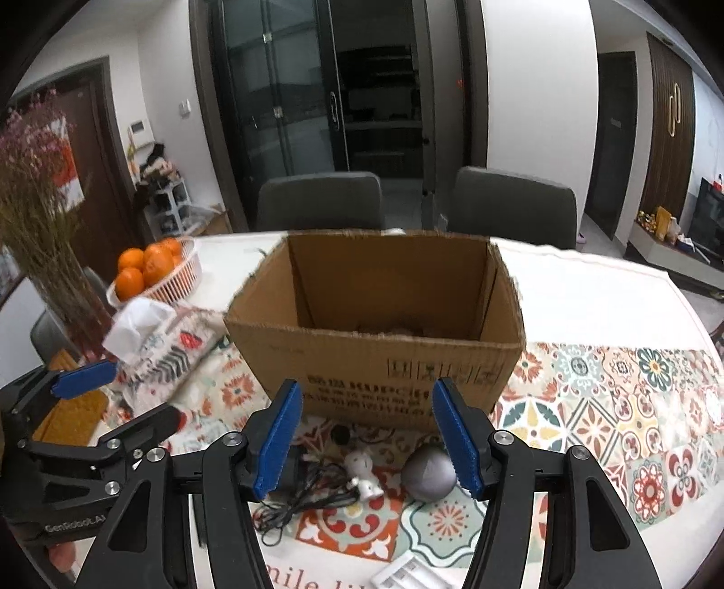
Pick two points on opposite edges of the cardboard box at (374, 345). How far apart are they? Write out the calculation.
Physical span ≈ 19.7 cm
Opposite edges: (373, 425), (376, 233)
Span in pixels = sqrt((376 - 373)^2 + (425 - 233)^2) = 192 px
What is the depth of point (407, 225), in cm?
213.7
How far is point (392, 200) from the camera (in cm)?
259.9
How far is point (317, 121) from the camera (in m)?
1.212
